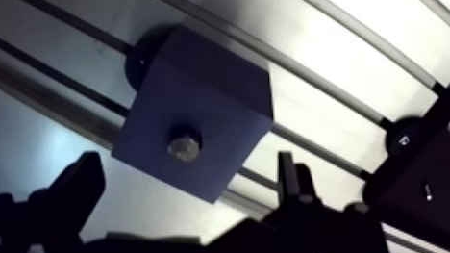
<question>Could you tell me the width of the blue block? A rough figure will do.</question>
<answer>3 inches</answer>
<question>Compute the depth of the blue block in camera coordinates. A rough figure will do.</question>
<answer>8 inches</answer>
